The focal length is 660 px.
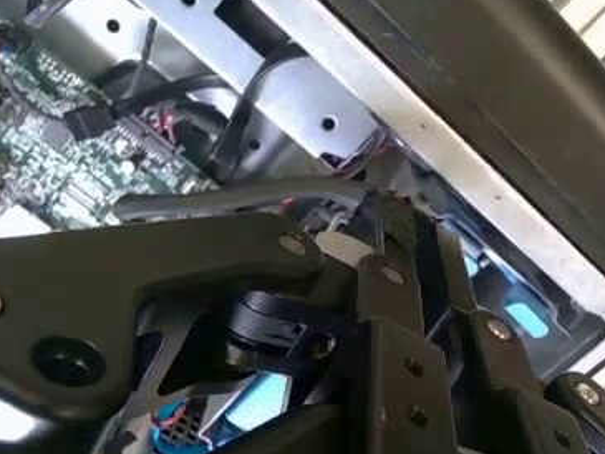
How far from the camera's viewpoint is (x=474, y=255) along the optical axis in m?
0.19

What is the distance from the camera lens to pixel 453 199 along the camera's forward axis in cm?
18.9

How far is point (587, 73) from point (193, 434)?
0.23m

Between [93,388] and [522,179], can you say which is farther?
[522,179]

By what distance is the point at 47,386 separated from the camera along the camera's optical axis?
66mm

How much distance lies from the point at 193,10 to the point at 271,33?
1.02 inches

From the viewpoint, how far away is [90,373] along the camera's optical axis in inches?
2.82

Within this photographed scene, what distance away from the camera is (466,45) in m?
0.15

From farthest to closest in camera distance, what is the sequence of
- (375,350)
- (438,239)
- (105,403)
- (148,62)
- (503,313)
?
(148,62)
(503,313)
(438,239)
(375,350)
(105,403)

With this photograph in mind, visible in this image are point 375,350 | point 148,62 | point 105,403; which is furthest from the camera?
point 148,62

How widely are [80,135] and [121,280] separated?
9.13 inches

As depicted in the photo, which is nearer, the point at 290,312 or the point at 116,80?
the point at 290,312

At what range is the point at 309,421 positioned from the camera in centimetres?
8.2

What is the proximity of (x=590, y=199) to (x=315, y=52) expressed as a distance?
0.08 m

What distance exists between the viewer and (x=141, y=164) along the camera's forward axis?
0.33 metres

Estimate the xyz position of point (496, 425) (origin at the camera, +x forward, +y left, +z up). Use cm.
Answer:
(9.3, -2.9, -2.9)

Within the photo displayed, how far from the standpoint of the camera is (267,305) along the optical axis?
0.340 ft

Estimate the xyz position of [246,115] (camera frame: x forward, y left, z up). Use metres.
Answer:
(0.233, 0.019, 0.038)

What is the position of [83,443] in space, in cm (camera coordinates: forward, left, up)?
(6.8, 2.2, -2.2)

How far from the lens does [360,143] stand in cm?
23.8

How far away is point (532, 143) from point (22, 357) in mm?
133

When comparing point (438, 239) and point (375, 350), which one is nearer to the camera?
point (375, 350)
